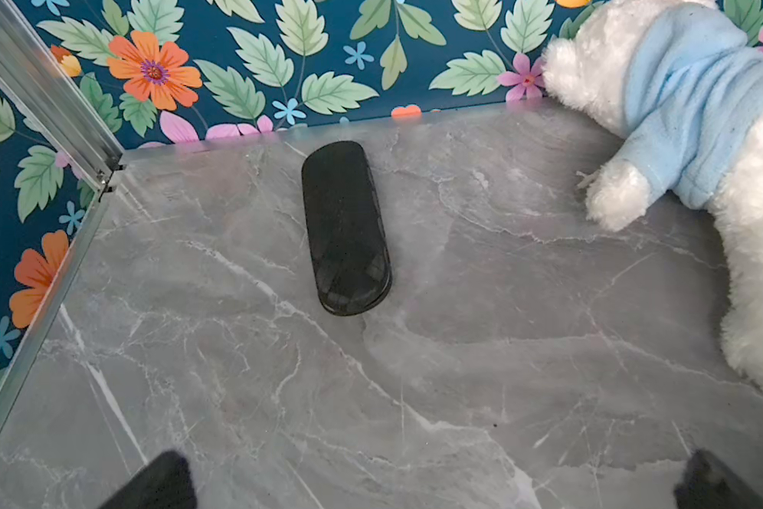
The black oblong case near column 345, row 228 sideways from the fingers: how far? left: 77 millimeters
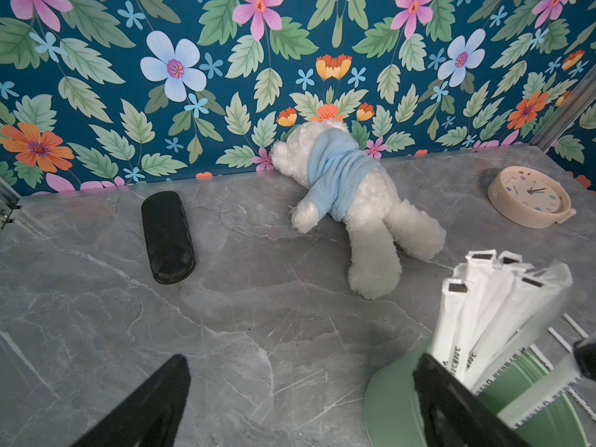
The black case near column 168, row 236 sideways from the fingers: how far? left: 206 millimeters
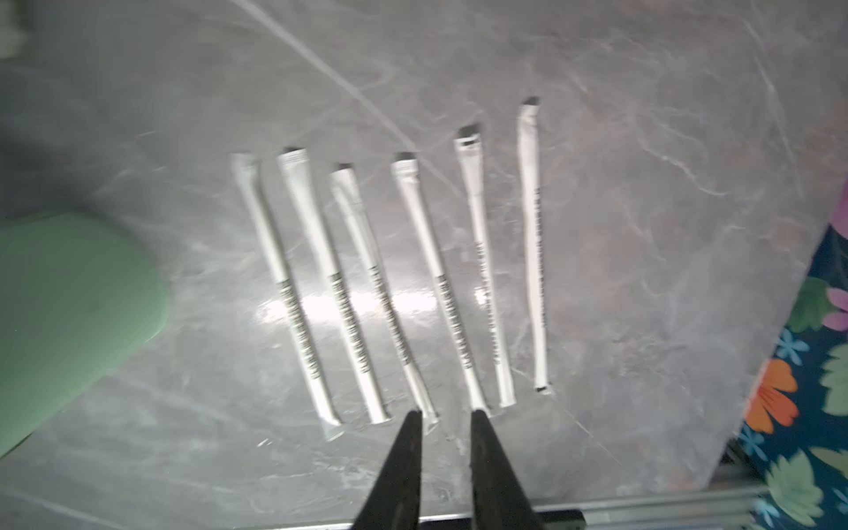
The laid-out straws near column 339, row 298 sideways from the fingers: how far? left: 78 millimeters
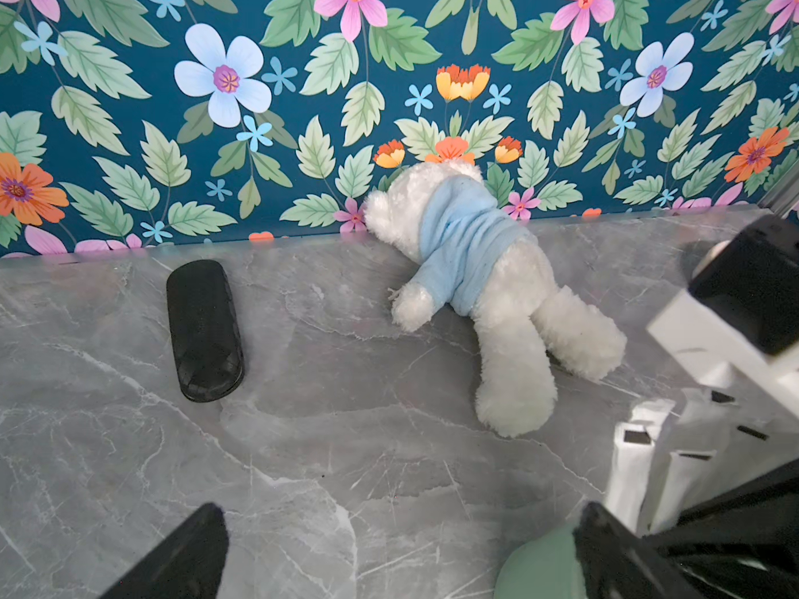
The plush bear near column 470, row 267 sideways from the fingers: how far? right: 62 millimeters
